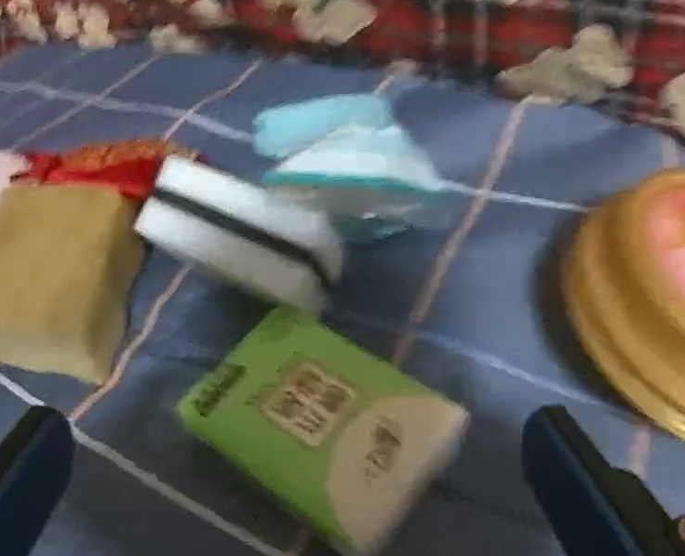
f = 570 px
1. Would the surface at column 647, row 139 be farther from the viewpoint than the green tissue pack at column 321, row 428? Format: JSON
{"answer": true}
2. Looking at this photo, what's the depth of the light blue cloth at column 349, row 158 in millimetres? Format: JSON
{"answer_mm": 162}
3. How much is the distance from the light blue cloth at column 349, row 158 to the green tissue pack at column 321, row 428 in millimetres? Format: JSON
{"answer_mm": 76}
4. Need depth of the surface at column 369, row 475 from the camera. (Unit: millimetres) Format: JSON
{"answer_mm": 142}
